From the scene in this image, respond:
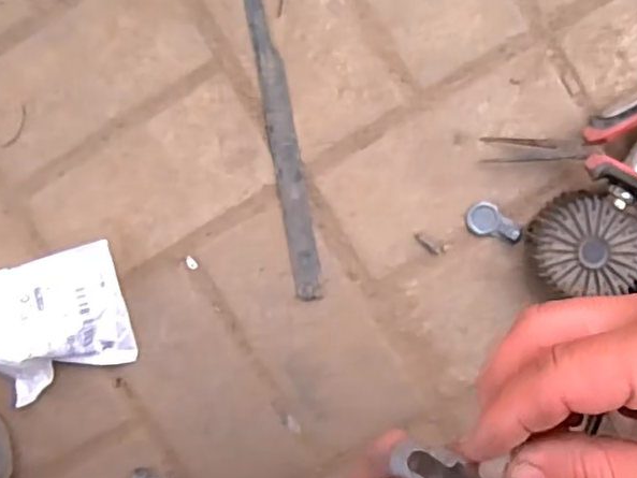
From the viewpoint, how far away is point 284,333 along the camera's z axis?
0.480 metres

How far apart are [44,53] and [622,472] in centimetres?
45.5

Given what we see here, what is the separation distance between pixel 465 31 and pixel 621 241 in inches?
6.89

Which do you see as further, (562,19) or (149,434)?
(149,434)

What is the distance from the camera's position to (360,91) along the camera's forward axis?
17.19 inches

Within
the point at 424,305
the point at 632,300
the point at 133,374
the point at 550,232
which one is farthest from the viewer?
the point at 133,374

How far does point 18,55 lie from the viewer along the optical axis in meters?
0.473

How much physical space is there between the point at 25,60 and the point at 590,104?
1.352ft

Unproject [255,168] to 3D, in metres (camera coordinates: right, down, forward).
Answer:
(-0.045, -0.053, 0.459)

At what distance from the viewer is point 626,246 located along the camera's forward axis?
1.288ft

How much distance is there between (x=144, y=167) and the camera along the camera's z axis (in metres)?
0.472

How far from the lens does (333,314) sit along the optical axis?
47.0 centimetres

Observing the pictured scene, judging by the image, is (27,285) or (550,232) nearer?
(550,232)

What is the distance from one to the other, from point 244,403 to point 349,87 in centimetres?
25.2

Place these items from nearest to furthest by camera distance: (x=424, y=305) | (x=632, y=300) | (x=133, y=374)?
(x=632, y=300) < (x=424, y=305) < (x=133, y=374)

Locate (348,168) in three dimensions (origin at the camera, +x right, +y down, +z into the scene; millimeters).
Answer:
(23, -52, 447)

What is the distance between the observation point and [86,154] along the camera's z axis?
481mm

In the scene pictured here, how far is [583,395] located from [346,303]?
288mm

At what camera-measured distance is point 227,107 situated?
454mm

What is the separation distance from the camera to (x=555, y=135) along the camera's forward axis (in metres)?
0.420

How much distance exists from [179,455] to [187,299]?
0.405ft

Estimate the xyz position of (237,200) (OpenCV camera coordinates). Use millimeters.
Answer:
(-58, -30, 467)

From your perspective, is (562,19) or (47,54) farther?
(47,54)
